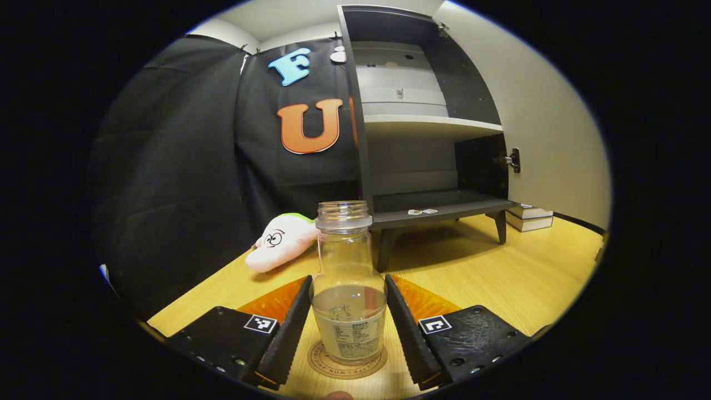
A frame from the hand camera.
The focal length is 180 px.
Q: Please tell me whether the point at x=231, y=263 or the bottle seen at x=348, y=289 is farther from the camera. Answer in a sentence.
A: The point at x=231, y=263 lies farther out.
Q: Please tell me whether the point at x=387, y=195 or the point at x=460, y=268 is farther from the camera. Answer in a sentence.
A: The point at x=387, y=195 lies farther out.
Q: Please tell me whether the point at x=201, y=211 or the point at x=236, y=139 is farther from the camera. Answer in a sentence.
A: The point at x=236, y=139 lies farther out.
Q: Please tell me whether the point at x=448, y=106 or the point at x=234, y=143 is farther from the camera. Answer in a sentence.
A: The point at x=234, y=143 lies farther out.
Q: Checking: how far is the point at x=236, y=139 from the bottle seen at x=348, y=289? Answer in a sentence.
A: It comes to 34.7 in.
Q: Judging from the image, how far is the point at x=234, y=143 from the point at x=231, y=263? Tell me briefly.
A: approx 24.7 in
